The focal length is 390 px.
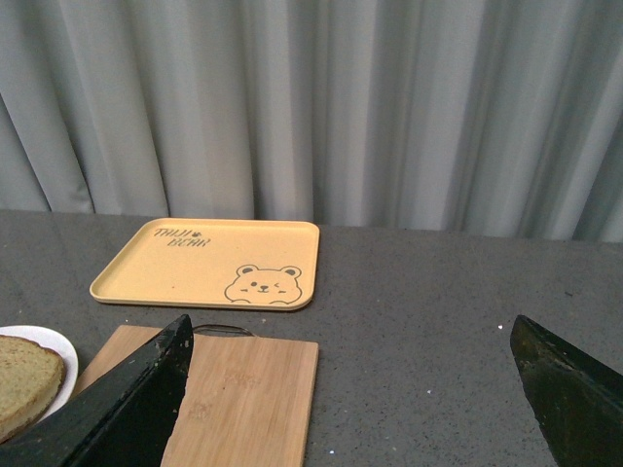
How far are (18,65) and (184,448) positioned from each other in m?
0.62

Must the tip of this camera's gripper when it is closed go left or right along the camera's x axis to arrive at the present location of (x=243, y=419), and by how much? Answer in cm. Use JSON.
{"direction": "left", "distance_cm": 7.0}

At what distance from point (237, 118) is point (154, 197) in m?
0.22

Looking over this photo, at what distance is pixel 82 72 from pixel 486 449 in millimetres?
711

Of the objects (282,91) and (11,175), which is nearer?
(282,91)

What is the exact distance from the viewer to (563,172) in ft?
2.11

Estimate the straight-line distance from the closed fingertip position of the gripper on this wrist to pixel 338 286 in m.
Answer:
0.46

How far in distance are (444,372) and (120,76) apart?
24.31 inches

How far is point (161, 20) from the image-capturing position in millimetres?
565

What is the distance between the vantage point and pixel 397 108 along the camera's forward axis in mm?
642

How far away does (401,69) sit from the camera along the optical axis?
24.01 inches

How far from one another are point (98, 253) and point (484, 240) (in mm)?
649

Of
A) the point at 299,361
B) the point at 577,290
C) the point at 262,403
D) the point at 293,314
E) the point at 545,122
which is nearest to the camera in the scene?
the point at 262,403

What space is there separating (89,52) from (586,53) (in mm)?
725

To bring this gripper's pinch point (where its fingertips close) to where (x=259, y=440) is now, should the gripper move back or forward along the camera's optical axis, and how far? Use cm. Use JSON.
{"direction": "forward", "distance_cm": 23.3}

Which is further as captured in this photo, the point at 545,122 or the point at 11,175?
the point at 11,175

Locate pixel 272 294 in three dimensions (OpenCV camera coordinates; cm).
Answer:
(-5.5, 7.7, 53.4)

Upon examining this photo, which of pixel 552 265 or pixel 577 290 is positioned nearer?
pixel 577 290

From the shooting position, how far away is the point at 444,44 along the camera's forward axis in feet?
1.85

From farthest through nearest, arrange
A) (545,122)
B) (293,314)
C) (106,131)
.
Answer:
1. (106,131)
2. (545,122)
3. (293,314)

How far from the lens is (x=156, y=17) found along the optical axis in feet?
1.85

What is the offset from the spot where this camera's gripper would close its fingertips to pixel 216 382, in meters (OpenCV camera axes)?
(-0.103, 0.122, 0.286)

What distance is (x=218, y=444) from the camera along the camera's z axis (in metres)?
0.33

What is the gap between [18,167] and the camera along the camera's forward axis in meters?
0.71

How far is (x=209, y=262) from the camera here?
0.60 meters

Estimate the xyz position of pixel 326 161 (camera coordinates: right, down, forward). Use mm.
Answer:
(26, -140, 700)

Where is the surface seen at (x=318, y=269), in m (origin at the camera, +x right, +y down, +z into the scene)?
(0.010, 0.048, 0.591)
